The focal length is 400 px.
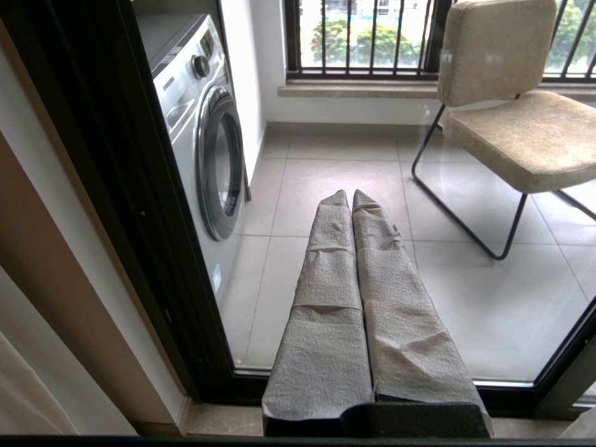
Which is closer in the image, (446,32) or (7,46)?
(7,46)

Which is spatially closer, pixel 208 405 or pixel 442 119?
pixel 208 405

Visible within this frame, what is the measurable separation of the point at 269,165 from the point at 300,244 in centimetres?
55.3

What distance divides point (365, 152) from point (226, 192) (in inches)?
37.07

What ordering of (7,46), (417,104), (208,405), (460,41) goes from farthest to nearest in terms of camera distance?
(417,104)
(460,41)
(208,405)
(7,46)

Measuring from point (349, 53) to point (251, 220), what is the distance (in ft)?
3.460

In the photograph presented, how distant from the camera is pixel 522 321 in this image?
1.309 meters

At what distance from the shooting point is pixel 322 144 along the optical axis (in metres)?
2.104

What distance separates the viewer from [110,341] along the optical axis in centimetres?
78.3

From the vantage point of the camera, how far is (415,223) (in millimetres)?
1682

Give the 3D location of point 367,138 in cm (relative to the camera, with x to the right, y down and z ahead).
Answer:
(37.0, -44.3, 213.2)

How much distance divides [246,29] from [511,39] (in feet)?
3.507

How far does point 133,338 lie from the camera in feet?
2.678

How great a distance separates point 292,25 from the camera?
200.2 centimetres

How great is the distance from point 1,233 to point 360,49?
6.219 feet

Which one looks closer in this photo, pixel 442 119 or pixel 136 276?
pixel 136 276

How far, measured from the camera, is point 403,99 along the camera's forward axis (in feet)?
6.754

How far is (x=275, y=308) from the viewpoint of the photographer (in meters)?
1.407

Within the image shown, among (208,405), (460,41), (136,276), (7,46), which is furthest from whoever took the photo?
(460,41)

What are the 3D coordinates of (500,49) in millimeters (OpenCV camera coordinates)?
(788, -674, 1547)

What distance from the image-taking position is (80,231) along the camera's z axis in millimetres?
646

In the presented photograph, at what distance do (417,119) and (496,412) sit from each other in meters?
1.497

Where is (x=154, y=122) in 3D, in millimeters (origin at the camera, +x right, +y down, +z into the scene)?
(-215, -151, 626)
